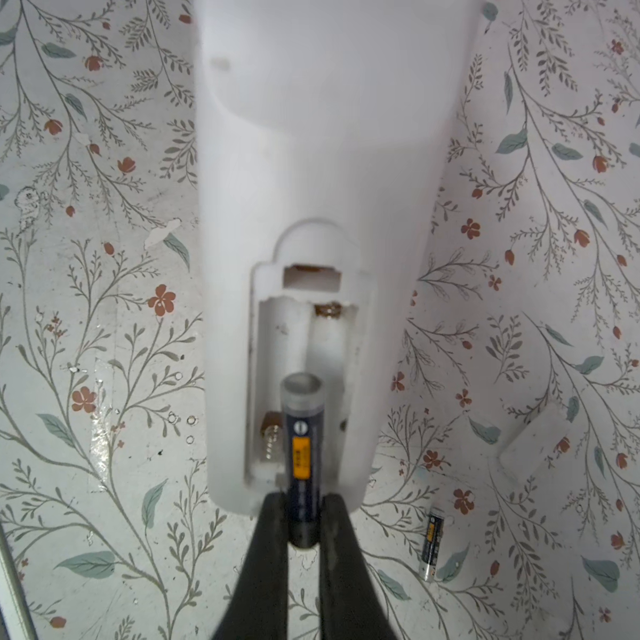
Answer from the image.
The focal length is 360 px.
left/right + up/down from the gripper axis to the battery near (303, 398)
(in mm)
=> Right by 1 millimetre, then up by 34 millimetres.
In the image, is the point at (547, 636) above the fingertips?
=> No.
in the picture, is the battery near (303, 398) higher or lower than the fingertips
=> The battery near (303, 398) is higher in the picture.
